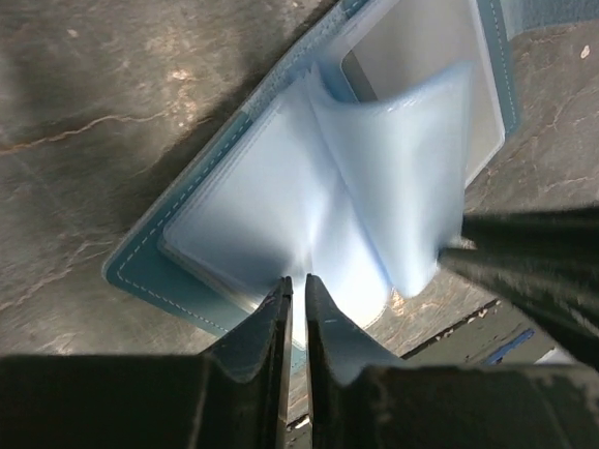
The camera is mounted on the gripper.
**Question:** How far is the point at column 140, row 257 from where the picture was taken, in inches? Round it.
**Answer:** 4

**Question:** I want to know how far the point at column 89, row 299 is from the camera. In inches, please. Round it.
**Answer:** 5

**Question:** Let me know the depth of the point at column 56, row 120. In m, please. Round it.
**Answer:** 0.10

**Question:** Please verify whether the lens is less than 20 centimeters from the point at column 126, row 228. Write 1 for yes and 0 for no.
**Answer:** 1

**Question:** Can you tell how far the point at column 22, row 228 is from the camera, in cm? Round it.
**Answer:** 10

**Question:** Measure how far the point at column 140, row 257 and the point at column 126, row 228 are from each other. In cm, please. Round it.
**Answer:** 1

